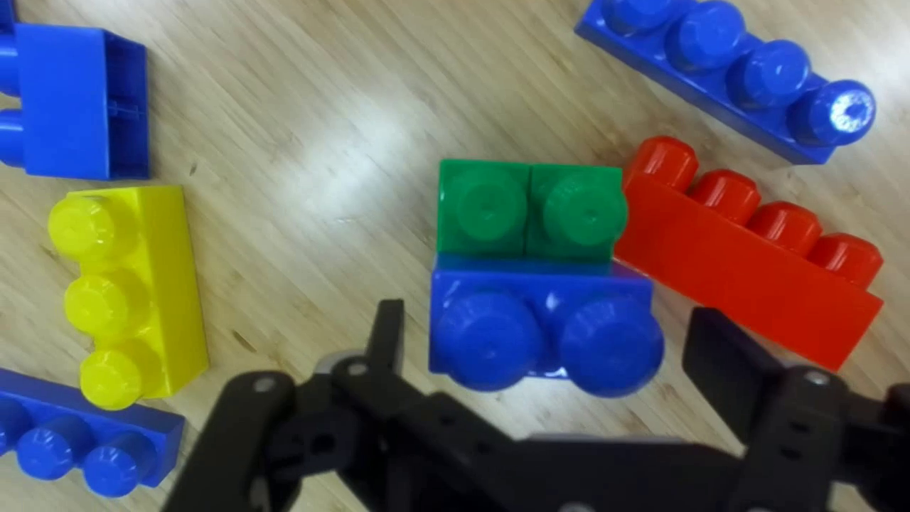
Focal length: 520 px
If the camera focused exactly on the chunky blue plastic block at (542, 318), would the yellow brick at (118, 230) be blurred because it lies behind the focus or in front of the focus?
behind the focus

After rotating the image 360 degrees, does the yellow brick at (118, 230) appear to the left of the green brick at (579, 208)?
yes

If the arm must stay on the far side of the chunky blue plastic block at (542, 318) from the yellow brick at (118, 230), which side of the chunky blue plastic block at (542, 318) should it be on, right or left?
right

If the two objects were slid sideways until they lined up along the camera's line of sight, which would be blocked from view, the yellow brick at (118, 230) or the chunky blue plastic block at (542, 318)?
the yellow brick

